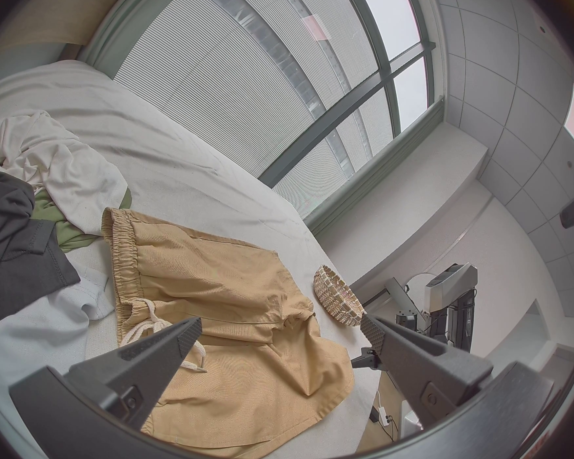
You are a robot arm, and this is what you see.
What's the distance to the point at (267, 242) from the camera position? Report lengths in millimeters. A rough figure will do. Format: JSON
=> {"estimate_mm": 596}
Report the depth value at the point at (322, 268). Report lengths in millimeters. A rough figure will do. Format: JSON
=> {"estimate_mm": 619}
what is distance between the point at (263, 142) and the point at (206, 356)
Report lengths in millimeters. A rough figure will do. Format: JSON
=> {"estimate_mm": 1390}
How much deeper does the point at (263, 142) sit in the image than the point at (301, 377)? Report lengths in millimeters. A rough figure will do. Format: JSON
=> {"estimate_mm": 1012}
Please verify whether the lens is less than 440 millimeters from the point at (206, 356). Format: JSON
=> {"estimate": true}
Estimate the real-world distance between the point at (322, 268) and the point at (407, 117). Report lengths in millimeters. A rough figure will do. Format: JSON
=> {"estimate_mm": 2269}
What's the distance to the point at (344, 167) from the camera position? Report lengths in millimeters. A rough figure will do. Format: JSON
=> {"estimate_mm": 1811}
Along the viewing direction, how far away is the point at (407, 117)? Report lengths in millimeters. A rough figure will do. Format: JSON
=> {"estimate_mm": 1612}
